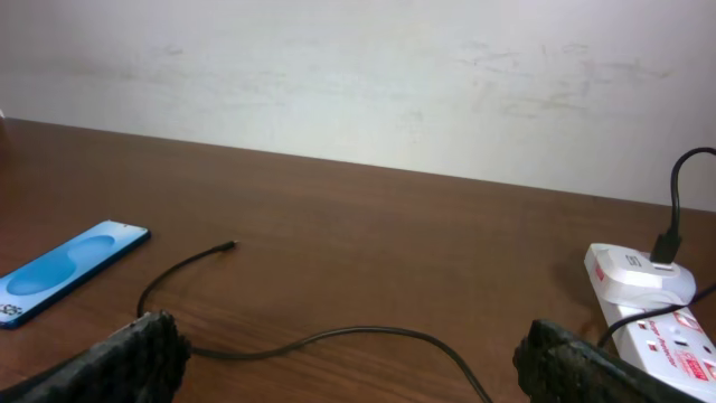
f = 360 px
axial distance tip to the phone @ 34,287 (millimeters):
209
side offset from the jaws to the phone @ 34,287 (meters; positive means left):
0.313
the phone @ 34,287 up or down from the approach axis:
down
